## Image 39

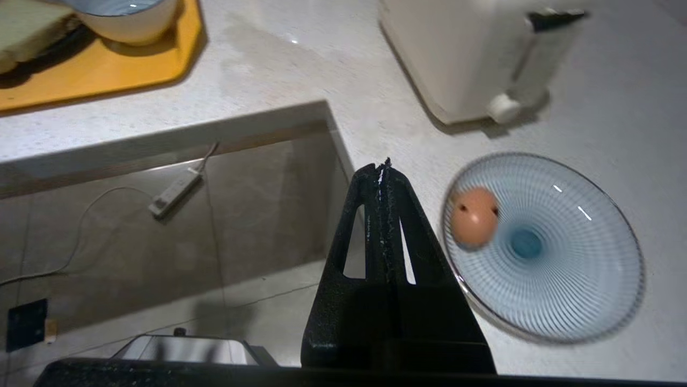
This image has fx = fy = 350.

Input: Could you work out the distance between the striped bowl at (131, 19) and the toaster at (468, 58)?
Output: 36.3 centimetres
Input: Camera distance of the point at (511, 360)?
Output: 28.8 centimetres
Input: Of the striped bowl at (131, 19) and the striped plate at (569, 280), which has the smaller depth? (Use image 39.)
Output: the striped plate
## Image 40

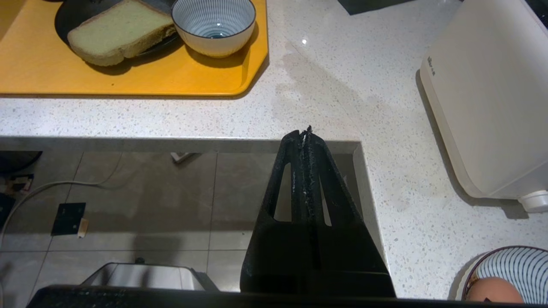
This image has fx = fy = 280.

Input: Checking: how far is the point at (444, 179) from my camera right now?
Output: 35.7 centimetres
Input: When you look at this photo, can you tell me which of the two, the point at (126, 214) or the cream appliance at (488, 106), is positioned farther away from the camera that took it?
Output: the point at (126, 214)
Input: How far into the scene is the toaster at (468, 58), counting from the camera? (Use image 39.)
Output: 31.5 centimetres
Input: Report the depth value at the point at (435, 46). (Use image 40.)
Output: 38.2 centimetres
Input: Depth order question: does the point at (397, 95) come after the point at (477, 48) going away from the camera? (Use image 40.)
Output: yes
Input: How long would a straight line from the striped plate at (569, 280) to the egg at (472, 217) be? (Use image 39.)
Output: 11.1 centimetres
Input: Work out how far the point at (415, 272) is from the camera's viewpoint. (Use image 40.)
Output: 29.9 centimetres
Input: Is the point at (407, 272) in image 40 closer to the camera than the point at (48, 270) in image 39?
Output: yes
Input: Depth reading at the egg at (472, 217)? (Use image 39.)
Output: 30.4 centimetres
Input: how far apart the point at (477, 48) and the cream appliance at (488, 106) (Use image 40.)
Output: 7.1 centimetres
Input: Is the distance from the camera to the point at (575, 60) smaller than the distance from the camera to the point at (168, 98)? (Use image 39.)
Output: no
